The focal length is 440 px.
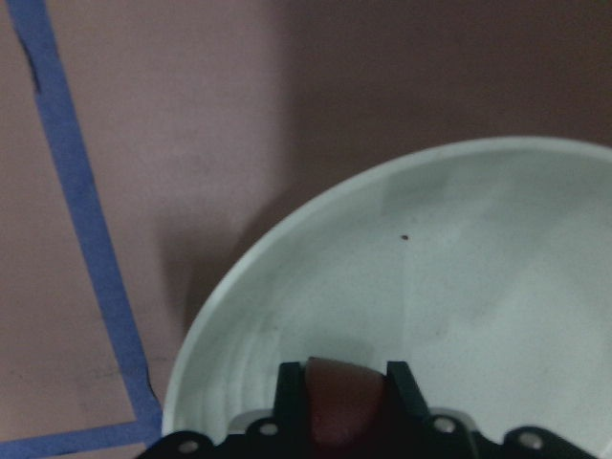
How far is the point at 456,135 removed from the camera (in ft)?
0.454

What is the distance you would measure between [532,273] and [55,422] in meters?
0.179

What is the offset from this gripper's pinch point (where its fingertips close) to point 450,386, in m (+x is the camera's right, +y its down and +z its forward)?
(0.041, 0.000, 0.004)

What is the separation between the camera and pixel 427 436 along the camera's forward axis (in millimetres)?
109

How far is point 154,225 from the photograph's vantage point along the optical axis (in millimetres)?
141

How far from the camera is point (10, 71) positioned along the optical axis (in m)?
0.125

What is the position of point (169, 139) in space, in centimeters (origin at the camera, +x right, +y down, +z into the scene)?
(-4.2, -2.7, 13.3)

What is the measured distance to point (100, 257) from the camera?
14.3cm

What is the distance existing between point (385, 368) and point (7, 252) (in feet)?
0.441

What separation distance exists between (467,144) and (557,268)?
0.066 meters

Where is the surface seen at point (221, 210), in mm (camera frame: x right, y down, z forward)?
(-28, -6, 141)

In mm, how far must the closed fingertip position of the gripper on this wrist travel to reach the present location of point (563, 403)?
87

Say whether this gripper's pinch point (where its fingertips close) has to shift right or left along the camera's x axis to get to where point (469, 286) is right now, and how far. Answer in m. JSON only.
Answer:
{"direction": "right", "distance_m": 0.043}

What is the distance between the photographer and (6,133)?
0.130 metres

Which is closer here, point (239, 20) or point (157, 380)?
point (239, 20)

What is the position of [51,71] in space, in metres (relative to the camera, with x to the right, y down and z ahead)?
(-0.074, -0.045, 0.125)

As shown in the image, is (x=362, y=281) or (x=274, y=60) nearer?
(x=274, y=60)

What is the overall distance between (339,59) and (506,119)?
0.181 feet

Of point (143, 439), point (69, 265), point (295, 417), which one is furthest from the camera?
point (143, 439)

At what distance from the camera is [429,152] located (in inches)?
4.55

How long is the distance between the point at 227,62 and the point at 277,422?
0.100m

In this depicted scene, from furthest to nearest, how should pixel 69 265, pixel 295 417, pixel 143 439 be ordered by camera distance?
1. pixel 143 439
2. pixel 69 265
3. pixel 295 417

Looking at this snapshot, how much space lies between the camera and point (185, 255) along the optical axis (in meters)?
0.145

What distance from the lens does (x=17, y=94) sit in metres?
0.127

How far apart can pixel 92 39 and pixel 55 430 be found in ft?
0.453

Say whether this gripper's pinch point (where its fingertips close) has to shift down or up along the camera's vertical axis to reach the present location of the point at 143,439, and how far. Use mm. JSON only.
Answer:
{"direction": "down", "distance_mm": 21}

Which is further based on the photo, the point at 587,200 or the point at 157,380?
the point at 157,380
